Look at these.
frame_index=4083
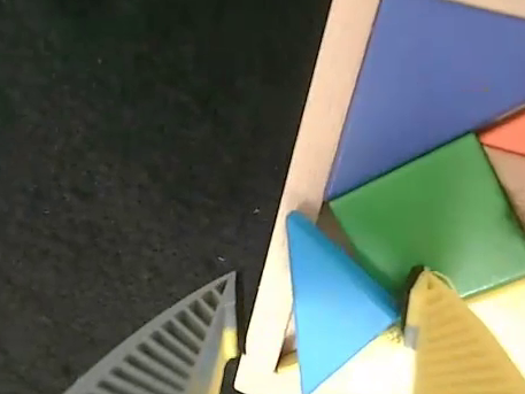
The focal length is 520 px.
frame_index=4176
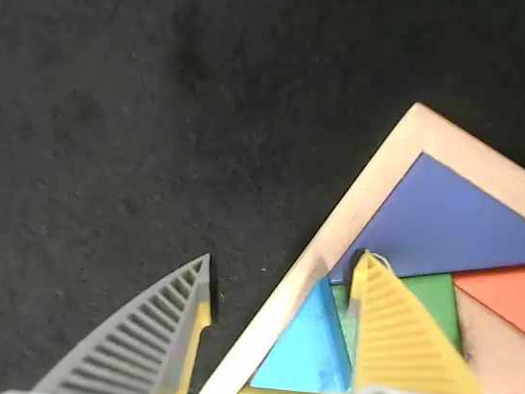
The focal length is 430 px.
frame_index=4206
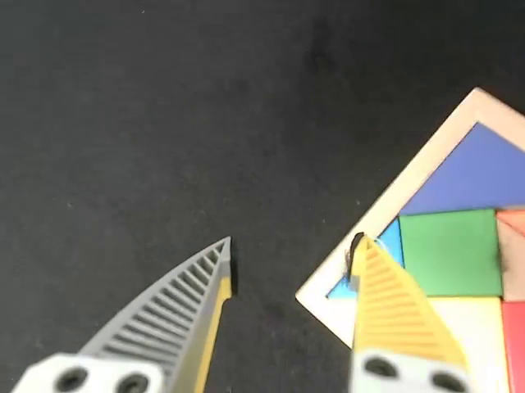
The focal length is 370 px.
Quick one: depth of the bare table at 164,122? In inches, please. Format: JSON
{"estimate_in": 7.9}
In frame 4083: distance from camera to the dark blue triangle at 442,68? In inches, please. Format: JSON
{"estimate_in": 4.5}
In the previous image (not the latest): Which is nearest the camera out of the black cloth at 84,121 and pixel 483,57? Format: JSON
{"estimate": "pixel 483,57"}
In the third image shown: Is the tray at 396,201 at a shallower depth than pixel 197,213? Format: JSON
{"estimate": true}
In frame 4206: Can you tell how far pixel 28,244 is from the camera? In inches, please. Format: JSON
{"estimate_in": 9.6}
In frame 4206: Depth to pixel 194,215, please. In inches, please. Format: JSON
{"estimate_in": 7.9}
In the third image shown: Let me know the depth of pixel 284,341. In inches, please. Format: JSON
{"estimate_in": 7.4}
